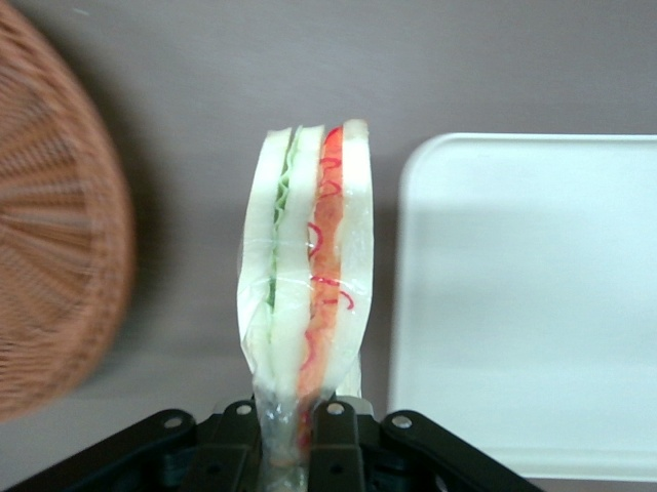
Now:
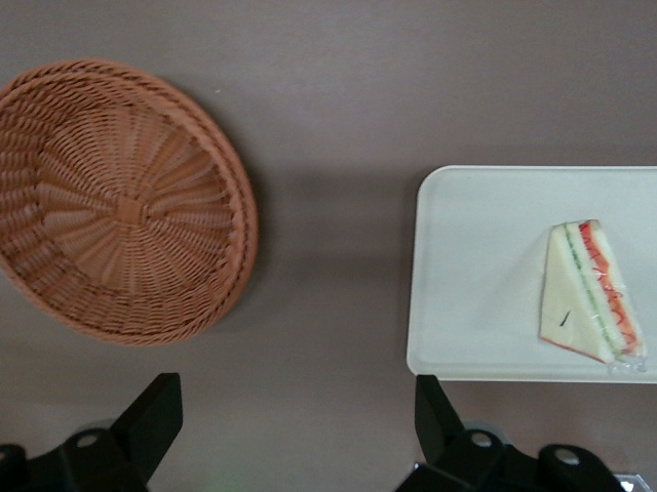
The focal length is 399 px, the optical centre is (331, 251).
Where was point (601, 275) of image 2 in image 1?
out of view
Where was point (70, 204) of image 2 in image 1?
out of view
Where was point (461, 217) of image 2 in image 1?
[472, 220]
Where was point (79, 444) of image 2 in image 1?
on the gripper
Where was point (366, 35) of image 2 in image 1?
out of view
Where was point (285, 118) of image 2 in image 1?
[192, 58]
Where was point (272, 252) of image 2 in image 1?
[179, 274]
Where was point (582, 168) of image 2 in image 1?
out of view
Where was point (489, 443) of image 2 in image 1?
on the gripper
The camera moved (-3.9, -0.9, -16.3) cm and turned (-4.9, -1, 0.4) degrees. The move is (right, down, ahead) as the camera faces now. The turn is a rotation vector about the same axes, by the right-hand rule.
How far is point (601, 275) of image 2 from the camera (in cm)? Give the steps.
Match in image 1: out of view, so can't triangulate
Depth by eye ~ 39.9 cm
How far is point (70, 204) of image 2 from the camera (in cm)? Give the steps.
Match in image 1: out of view, so can't triangulate
Depth by eye ~ 43.7 cm
